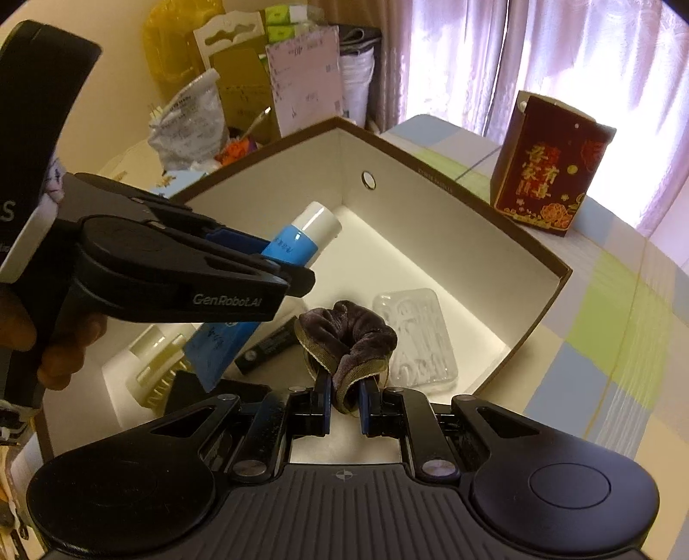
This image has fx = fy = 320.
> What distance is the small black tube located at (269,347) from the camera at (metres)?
About 0.27 m from the camera.
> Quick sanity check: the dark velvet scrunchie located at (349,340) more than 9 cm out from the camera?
Yes
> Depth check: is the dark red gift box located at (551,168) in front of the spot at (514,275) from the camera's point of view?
No
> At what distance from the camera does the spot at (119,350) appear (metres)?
It's about 0.28 m away.
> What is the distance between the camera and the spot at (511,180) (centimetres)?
It's 30 cm away.
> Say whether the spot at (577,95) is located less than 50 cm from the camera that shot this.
No
